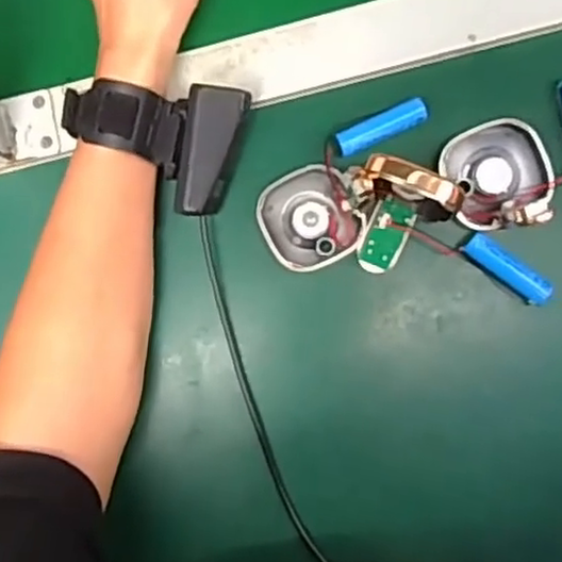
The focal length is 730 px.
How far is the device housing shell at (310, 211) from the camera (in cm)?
40.4
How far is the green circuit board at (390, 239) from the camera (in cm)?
40.2
